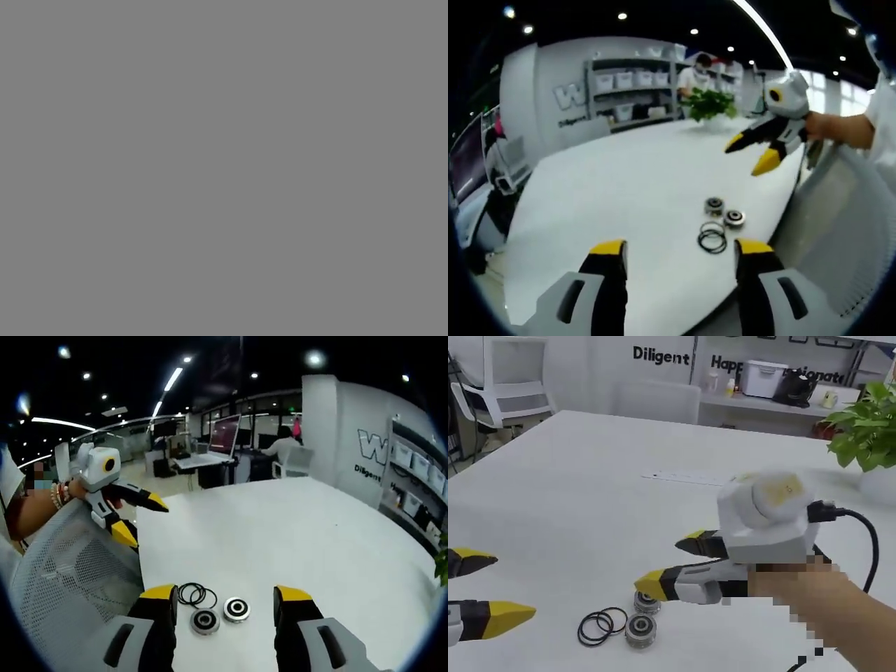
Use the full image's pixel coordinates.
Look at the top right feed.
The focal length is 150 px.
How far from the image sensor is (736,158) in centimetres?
53.5

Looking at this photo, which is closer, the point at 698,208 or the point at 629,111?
the point at 698,208

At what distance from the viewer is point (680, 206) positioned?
0.32m

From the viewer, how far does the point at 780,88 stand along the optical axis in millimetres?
164

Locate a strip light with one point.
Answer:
(769, 31)

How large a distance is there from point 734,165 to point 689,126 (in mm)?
767

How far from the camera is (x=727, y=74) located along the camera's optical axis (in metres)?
3.05

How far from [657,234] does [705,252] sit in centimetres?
9.2

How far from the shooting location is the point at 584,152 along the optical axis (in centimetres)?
73.5

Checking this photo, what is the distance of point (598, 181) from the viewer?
43.5cm

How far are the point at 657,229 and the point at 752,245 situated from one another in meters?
0.20

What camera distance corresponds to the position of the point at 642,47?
7.252 feet

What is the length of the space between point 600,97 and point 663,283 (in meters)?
2.61

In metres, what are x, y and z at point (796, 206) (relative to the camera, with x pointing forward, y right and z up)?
(0.267, 0.292, -0.082)

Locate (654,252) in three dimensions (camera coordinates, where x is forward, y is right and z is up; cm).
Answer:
(21.3, -3.6, -13.0)

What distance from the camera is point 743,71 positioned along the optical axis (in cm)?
375.8

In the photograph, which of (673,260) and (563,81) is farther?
(563,81)

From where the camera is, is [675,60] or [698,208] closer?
[698,208]
